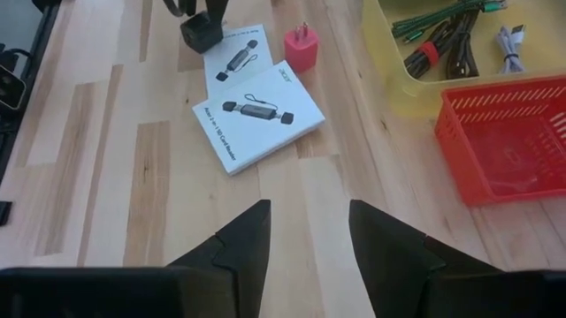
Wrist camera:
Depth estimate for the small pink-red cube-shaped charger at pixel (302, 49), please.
32.9cm

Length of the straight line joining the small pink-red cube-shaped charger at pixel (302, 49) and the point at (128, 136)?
22.2cm

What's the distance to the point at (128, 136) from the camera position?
32.7cm

